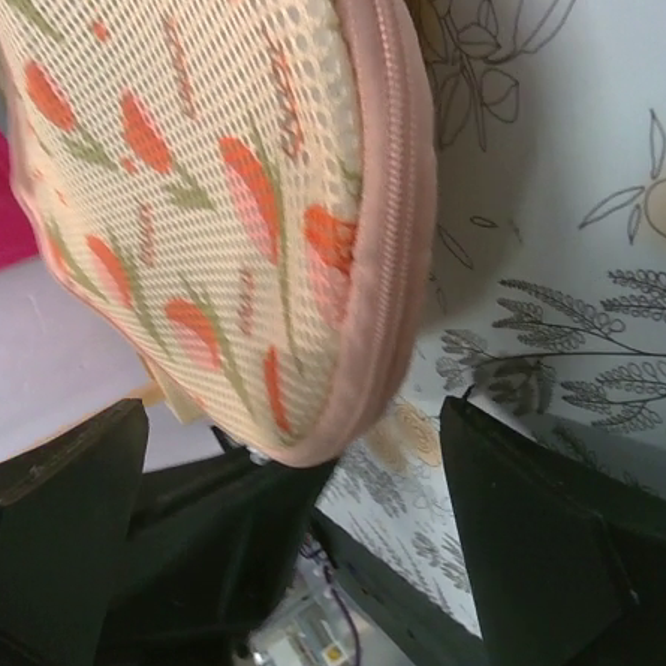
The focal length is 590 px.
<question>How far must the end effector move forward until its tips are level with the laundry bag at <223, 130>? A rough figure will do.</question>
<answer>Still 0.03m.</answer>
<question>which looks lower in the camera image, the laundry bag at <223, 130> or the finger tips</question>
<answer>The finger tips are lower in the camera image.</answer>
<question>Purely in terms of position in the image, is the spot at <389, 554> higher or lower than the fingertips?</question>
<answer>In the image, the spot at <389, 554> appears lower than the fingertips.</answer>
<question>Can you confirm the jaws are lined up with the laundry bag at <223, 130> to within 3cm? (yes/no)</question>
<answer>no</answer>
